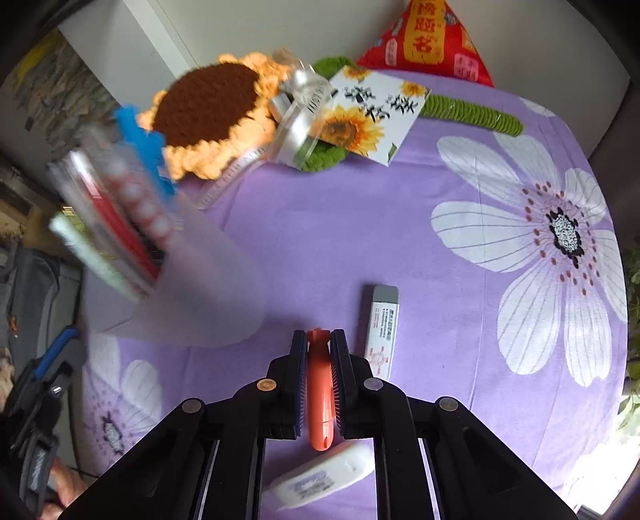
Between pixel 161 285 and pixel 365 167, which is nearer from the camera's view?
pixel 161 285

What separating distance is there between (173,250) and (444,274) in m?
0.15

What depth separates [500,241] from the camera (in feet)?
0.46

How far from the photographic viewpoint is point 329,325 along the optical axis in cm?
14.9

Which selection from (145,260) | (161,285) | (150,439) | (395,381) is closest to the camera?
(150,439)

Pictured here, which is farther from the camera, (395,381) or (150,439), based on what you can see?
(395,381)

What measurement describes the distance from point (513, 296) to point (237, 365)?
193 mm

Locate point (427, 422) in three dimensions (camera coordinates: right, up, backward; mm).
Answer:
(35, -48, -63)

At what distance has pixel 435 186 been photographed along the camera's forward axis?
16.3 cm

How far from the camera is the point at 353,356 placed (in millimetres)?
96

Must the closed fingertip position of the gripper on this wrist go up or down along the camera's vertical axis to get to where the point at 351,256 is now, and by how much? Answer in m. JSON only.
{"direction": "up", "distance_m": 0.048}

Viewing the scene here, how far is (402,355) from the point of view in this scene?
134 millimetres

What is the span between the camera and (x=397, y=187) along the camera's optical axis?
169mm

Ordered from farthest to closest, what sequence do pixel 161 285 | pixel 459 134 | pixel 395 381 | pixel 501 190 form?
1. pixel 459 134
2. pixel 501 190
3. pixel 395 381
4. pixel 161 285

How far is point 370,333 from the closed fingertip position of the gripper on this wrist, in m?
0.03

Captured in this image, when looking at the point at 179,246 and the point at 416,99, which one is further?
the point at 416,99

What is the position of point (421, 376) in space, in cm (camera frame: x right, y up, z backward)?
(6.1, -6.1, -12.8)

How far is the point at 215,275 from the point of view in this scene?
103 mm

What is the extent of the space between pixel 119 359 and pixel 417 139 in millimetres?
345

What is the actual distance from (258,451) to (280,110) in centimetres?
22.1

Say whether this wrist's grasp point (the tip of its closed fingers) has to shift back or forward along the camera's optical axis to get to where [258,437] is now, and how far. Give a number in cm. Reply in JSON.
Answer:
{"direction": "back", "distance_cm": 7.1}

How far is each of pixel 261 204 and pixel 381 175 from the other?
96 millimetres

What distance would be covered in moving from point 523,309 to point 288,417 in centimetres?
16.1

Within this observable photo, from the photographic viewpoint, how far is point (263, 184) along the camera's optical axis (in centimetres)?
19.4

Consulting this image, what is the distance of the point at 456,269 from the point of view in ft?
0.47

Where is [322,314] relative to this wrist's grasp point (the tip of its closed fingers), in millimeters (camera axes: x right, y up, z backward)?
(2, 11, -23)

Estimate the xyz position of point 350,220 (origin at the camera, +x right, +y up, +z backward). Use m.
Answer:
(0.022, 0.037, -0.168)
